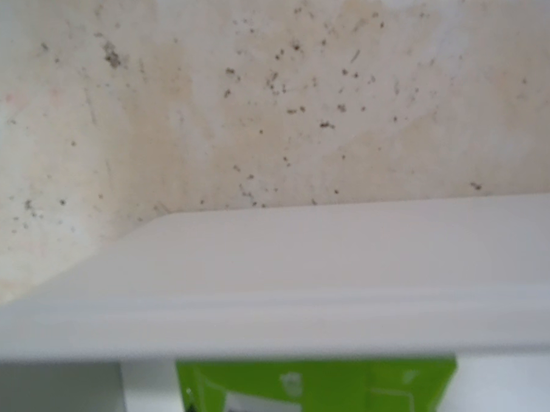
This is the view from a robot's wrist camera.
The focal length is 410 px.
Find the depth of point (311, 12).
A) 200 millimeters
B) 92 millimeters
B)
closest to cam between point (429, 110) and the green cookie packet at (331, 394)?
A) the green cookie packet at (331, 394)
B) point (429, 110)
A)
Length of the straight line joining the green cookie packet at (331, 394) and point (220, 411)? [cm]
1.9 centimeters
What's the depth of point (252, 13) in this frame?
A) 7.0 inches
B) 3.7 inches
B)
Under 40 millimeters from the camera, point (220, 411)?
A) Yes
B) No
B)
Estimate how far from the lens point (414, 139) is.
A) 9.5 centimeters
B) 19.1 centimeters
A)
